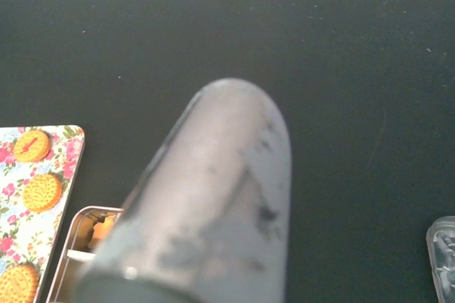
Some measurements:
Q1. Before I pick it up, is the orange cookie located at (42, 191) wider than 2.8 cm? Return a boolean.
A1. true

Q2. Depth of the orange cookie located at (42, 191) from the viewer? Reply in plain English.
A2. The depth is 36.9 cm.

